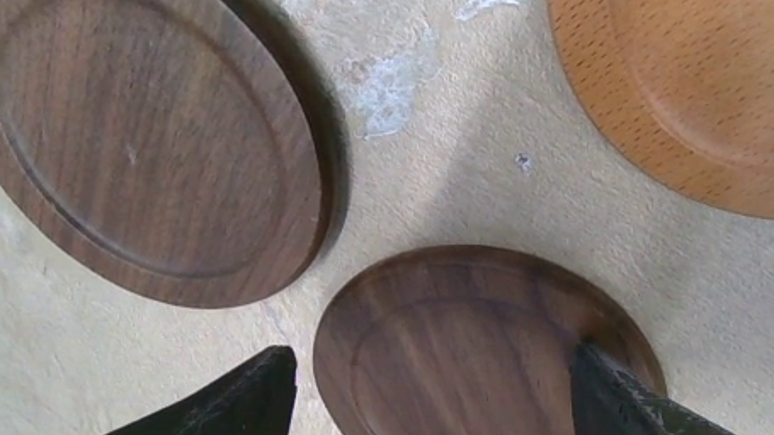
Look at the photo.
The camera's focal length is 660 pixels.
In the direction the gripper is pointing, how far off is the dark brown coaster at (444, 347)?
0.9 centimetres
Relative to my fingertips, how far to the side is the dark brown coaster at (444, 347)?
right: 0.2 centimetres
